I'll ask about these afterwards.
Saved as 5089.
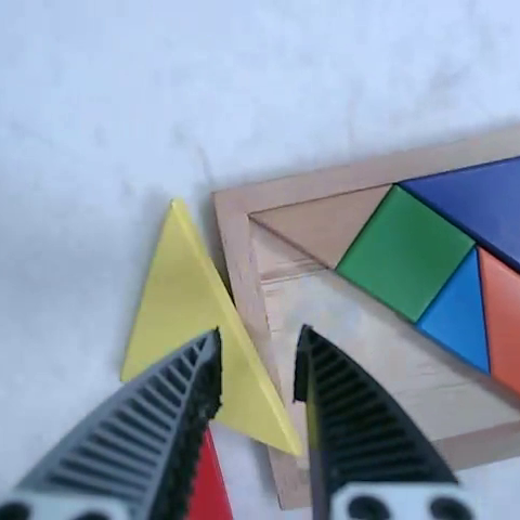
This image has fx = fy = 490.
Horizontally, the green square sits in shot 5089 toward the right.
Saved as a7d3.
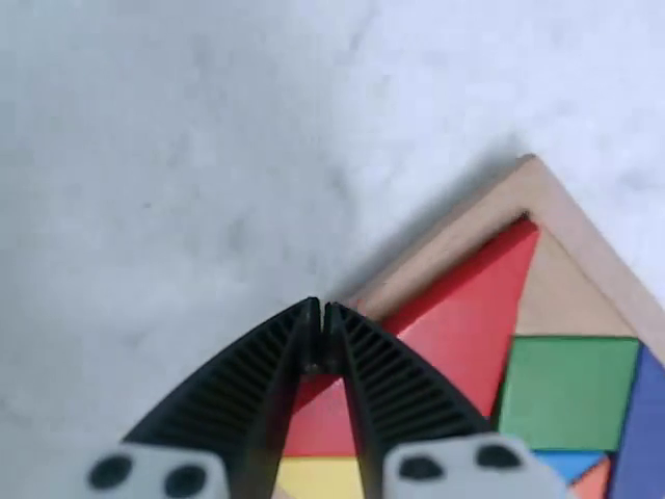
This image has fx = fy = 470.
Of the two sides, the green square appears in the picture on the right.
